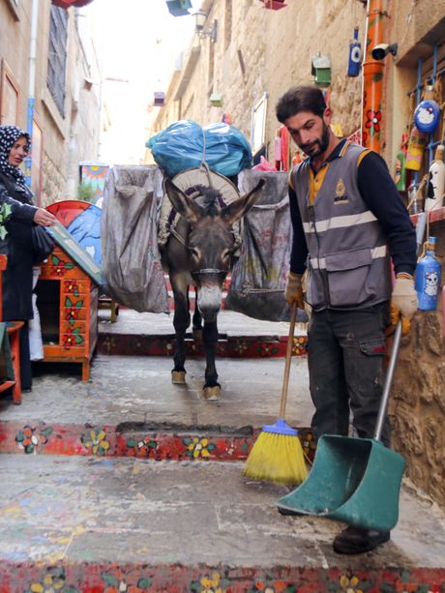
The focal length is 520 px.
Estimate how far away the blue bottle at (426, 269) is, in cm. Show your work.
Endpoints: (429, 236), (426, 311)
Physical size ≈ 33.8 cm
Size in pixels = √((429 − 426)² + (311 − 236)²) = 75 px
Depth = focal length × physical size / size in pixels = 520 × 33.8 / 75 = 234.3 cm
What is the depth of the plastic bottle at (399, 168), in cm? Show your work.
Endpoints: (401, 150), (399, 191)
Physical size ≈ 24.6 cm
Size in pixels = √((401 − 399)² + (191 − 150)²) = 41 px
Depth = focal length × physical size / size in pixels = 520 × 24.6 / 41 = 312.0 cm
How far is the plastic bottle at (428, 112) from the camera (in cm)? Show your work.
Endpoints: (430, 84), (424, 134)
Physical size ≈ 27.3 cm
Size in pixels = √((430 − 424)² + (134 − 84)²) = 50 px
Depth = focal length × physical size / size in pixels = 520 × 27.3 / 50 = 283.9 cm
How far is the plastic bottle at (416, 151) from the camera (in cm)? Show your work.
Endpoints: (415, 126), (408, 170)
Physical size ≈ 25.6 cm
Size in pixels = √((415 − 408)² + (170 − 126)²) = 45 px
Depth = focal length × physical size / size in pixels = 520 × 25.6 / 45 = 295.8 cm
